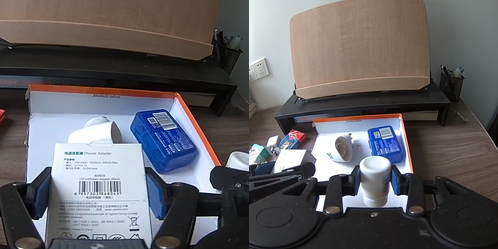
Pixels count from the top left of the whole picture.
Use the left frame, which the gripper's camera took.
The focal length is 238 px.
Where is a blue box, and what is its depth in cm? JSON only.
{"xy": [164, 145], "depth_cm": 29.2}
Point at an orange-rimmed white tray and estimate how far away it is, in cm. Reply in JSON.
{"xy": [199, 130], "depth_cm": 30.8}
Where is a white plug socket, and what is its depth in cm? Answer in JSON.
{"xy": [97, 132], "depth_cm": 25.7}
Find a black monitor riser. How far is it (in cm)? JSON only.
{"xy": [87, 79], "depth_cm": 33.8}
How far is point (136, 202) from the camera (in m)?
0.124
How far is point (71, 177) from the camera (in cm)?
13.5
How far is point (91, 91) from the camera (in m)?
0.336
